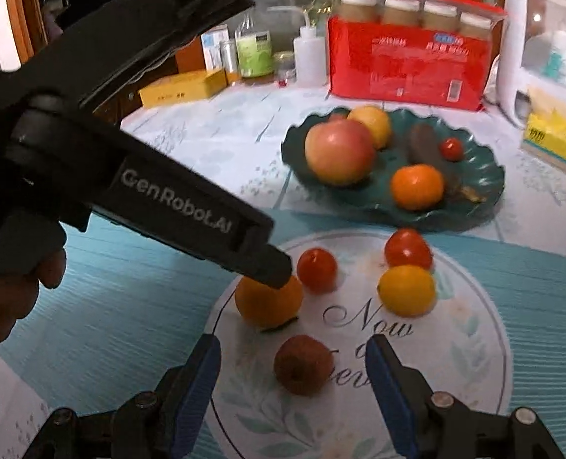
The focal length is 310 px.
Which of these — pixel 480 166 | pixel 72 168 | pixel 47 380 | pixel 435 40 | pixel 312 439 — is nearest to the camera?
pixel 72 168

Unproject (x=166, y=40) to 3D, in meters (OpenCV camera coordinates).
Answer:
(-0.043, -0.070, 0.090)

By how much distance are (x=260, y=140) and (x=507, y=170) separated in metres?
0.321

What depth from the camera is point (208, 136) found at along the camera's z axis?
1.381 feet

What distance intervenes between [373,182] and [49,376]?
0.333 m

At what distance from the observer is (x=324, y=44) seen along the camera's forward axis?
1.694ft

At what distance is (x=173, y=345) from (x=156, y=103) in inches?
23.52

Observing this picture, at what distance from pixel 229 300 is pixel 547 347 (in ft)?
0.766

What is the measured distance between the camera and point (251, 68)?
58.5 centimetres

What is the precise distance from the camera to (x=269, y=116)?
1.484 ft

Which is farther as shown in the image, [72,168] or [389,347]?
[389,347]

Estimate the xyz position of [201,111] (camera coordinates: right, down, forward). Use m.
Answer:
(-0.150, -0.222, 0.521)

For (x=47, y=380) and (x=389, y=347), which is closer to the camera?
(x=389, y=347)

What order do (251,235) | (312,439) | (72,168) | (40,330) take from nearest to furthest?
(72,168) < (251,235) < (312,439) < (40,330)

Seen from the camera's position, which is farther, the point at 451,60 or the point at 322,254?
the point at 451,60

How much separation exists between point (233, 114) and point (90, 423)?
0.484 m

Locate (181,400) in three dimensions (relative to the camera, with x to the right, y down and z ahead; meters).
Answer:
(-0.030, 0.048, 0.073)

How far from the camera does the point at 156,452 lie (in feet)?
0.180

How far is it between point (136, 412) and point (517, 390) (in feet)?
0.660

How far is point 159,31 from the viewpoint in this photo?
0.257ft

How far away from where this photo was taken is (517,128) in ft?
1.334

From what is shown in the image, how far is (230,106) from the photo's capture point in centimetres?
51.6

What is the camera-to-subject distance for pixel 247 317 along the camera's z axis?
16.9 centimetres
